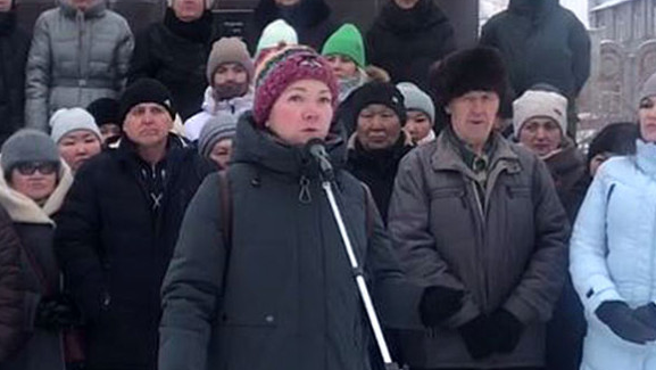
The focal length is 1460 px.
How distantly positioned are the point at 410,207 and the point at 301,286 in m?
1.79

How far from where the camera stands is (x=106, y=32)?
780cm

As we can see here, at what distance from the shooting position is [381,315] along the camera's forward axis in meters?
4.17

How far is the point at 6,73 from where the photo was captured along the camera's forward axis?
7.84 metres

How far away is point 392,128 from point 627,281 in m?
1.10

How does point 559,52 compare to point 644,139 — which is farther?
point 559,52

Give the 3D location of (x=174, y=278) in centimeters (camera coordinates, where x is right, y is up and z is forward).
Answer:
(-40, -24, 379)

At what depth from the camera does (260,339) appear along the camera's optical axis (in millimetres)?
3787

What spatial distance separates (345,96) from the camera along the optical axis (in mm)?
6622

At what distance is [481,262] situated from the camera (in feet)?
18.2

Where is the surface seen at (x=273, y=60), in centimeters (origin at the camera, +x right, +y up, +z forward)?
(-15, 34, 403)

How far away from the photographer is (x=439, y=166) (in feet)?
18.4

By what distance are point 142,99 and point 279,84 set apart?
2067mm

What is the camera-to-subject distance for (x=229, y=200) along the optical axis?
153 inches

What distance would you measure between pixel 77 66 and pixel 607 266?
11.0ft

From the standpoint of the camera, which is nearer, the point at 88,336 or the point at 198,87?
the point at 88,336

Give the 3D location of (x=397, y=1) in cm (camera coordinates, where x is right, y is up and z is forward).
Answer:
(37, 99, 803)

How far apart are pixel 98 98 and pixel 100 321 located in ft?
7.09

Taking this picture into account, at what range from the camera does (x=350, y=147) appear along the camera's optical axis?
19.5 feet

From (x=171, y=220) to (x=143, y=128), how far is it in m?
0.39
